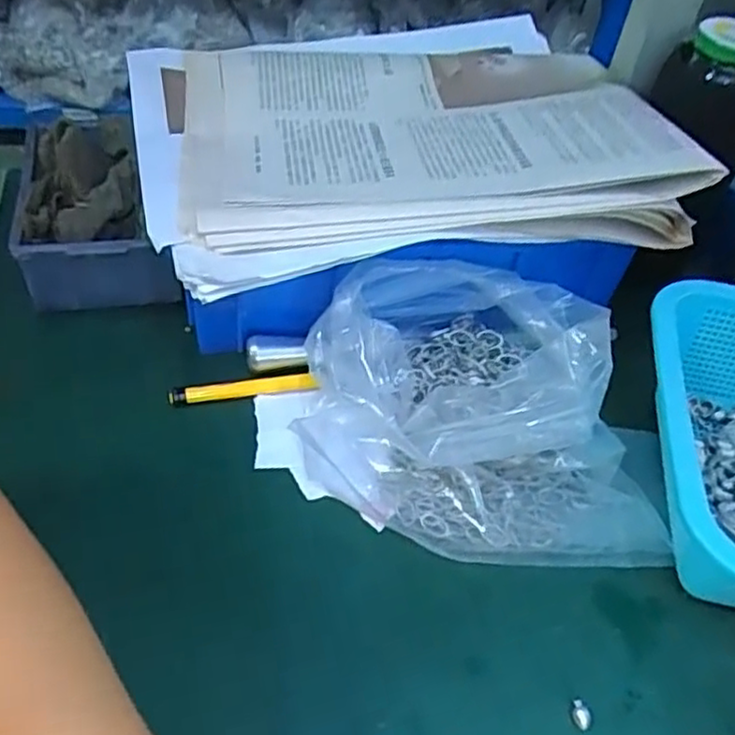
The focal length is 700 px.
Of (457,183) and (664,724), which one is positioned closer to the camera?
(664,724)

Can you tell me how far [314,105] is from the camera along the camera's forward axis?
1.365ft

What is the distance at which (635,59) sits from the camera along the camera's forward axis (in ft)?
1.475

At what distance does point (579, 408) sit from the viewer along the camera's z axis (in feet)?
1.059

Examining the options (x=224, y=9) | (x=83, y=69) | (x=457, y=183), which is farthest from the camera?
(x=83, y=69)

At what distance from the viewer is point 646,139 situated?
1.233 feet

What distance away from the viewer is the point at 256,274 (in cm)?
33.3

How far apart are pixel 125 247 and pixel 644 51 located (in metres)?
0.342

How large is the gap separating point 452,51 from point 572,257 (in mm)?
180

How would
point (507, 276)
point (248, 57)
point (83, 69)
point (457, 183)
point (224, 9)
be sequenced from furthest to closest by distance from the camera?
1. point (83, 69)
2. point (224, 9)
3. point (248, 57)
4. point (507, 276)
5. point (457, 183)

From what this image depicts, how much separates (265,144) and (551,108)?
0.569 ft

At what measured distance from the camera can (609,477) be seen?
1.218ft

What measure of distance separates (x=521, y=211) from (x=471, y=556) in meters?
0.176

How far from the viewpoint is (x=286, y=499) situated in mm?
362

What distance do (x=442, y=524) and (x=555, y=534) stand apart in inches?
2.28

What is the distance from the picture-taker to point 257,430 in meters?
0.390

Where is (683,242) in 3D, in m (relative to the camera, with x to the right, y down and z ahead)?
(0.173, -0.069, 0.386)

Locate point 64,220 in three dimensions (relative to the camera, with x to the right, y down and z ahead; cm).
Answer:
(-18.7, -9.1, 43.0)

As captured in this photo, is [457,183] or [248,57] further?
[248,57]

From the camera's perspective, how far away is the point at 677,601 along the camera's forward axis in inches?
13.56

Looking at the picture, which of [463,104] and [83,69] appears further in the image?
[83,69]

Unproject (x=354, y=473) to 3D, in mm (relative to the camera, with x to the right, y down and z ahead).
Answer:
(-7, 56, 371)

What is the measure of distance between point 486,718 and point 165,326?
30.3 cm
